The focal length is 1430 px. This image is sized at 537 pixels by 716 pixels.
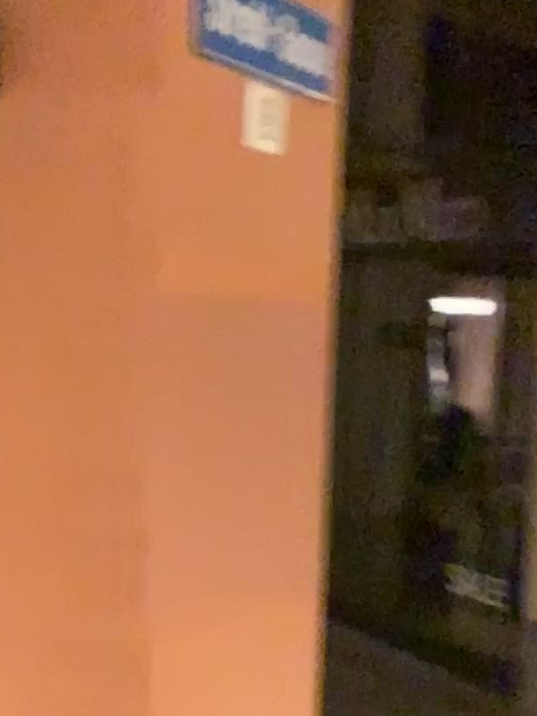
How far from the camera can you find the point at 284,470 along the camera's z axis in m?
3.48

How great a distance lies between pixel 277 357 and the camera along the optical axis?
3366 millimetres

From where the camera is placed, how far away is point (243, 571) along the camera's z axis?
10.8ft

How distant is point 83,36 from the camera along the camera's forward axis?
3013mm

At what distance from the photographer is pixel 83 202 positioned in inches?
119

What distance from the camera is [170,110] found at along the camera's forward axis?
2.96 m

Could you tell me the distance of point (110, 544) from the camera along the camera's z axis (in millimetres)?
2993

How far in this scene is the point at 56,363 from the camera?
10.0 feet
